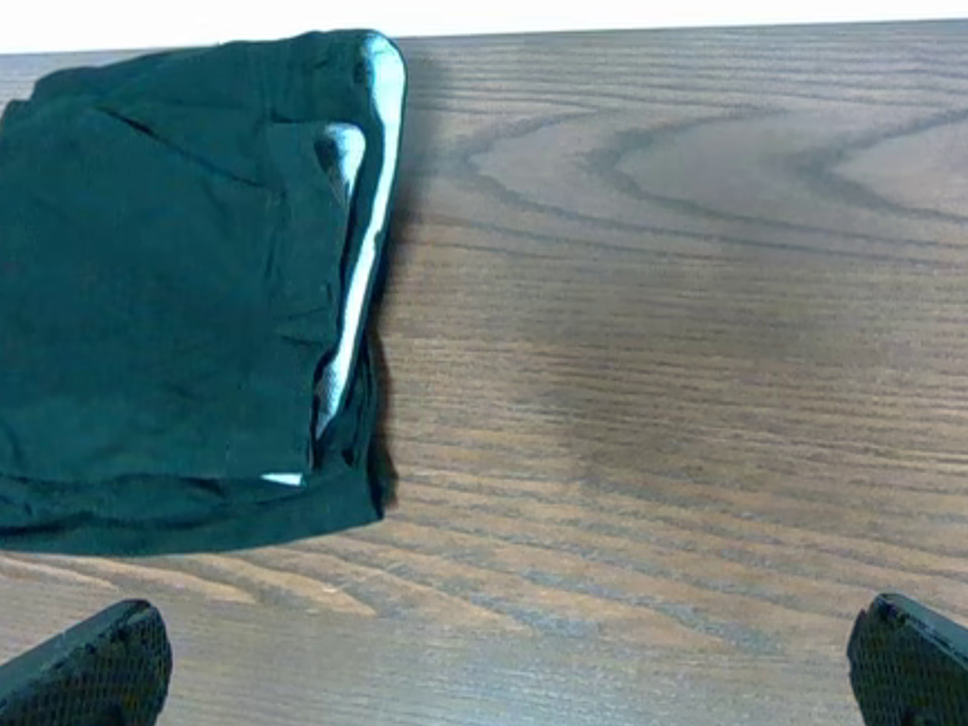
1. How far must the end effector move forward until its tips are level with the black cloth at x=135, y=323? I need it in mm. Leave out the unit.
264
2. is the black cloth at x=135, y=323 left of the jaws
Yep
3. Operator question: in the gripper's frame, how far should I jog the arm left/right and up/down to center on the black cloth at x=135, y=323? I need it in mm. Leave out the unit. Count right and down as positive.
-188, 61
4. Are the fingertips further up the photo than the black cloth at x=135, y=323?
Nope
